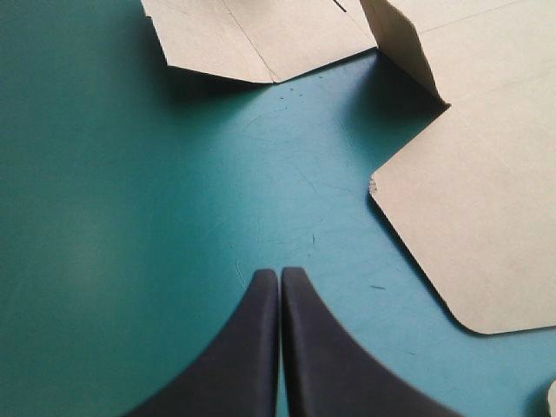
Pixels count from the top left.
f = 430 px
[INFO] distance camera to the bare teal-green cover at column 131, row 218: 30.4 cm
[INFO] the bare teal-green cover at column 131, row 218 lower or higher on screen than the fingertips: higher
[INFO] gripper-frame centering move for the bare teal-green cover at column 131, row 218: 10.1 cm to the left, 5.6 cm down
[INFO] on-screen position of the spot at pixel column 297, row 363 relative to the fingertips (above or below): below
